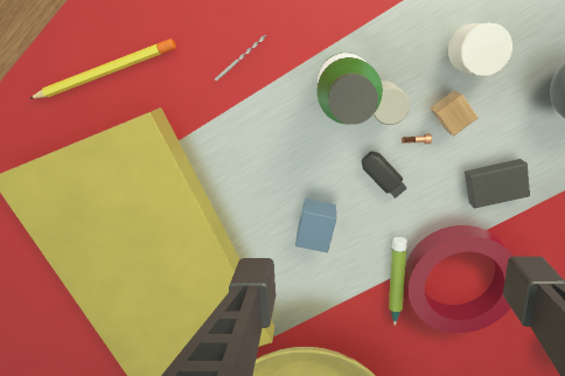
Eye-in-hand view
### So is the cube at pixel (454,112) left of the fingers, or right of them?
Right.

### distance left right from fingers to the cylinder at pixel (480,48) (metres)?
0.095 m right.

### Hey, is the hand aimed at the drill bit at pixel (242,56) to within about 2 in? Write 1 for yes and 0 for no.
0

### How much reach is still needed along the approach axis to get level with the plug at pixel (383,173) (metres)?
0.235 m.

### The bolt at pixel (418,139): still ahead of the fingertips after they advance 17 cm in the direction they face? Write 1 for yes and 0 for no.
1

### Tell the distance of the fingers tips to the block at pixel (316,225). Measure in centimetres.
23.8 cm.

